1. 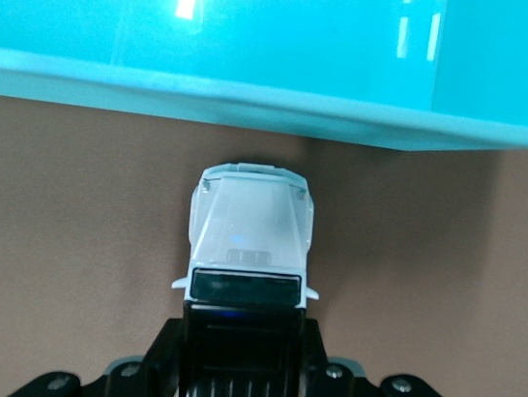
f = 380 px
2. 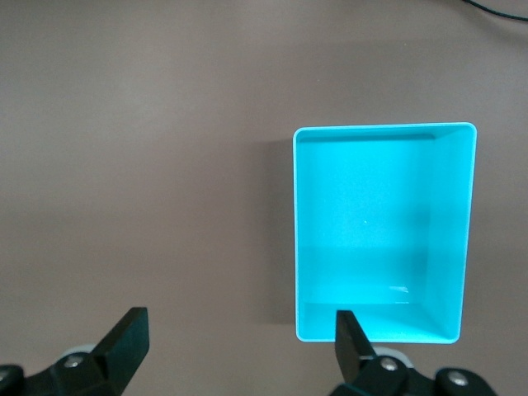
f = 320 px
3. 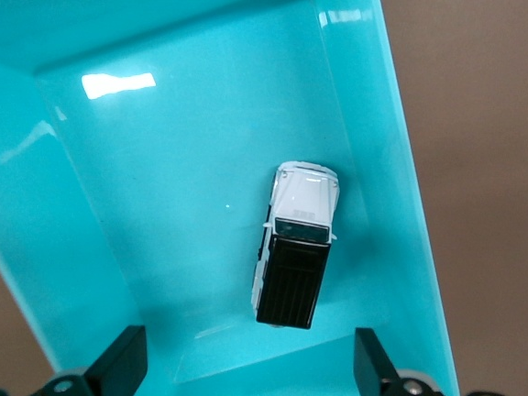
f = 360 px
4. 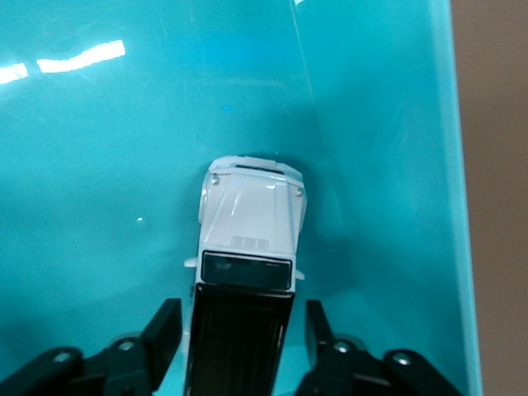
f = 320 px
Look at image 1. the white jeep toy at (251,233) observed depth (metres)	0.15
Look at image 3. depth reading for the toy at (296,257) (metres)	0.26
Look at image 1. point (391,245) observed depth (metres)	0.18
